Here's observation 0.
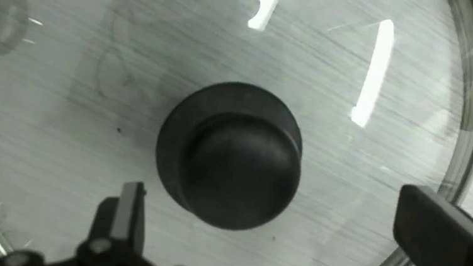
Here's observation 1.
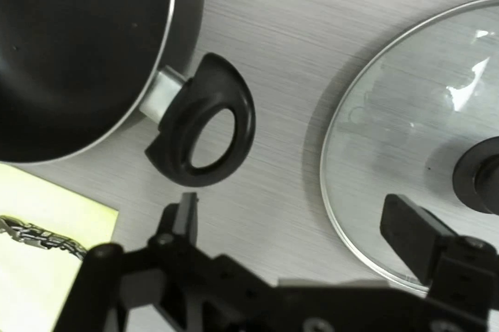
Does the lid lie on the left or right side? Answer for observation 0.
left
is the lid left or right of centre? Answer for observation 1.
right
